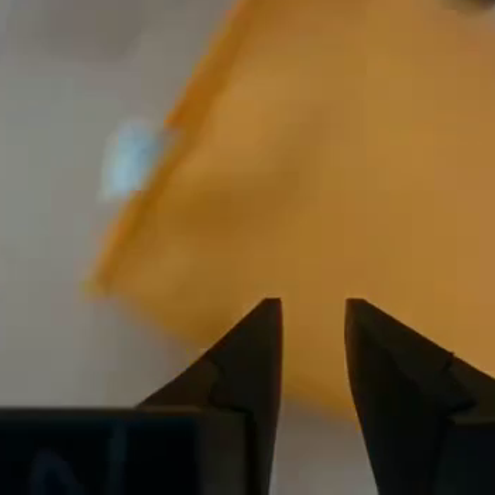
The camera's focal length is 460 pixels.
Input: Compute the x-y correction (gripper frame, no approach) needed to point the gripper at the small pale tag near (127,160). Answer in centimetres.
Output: left by 6.1 centimetres, up by 3.1 centimetres
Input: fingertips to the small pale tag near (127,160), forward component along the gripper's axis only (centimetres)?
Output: about 5.4 centimetres
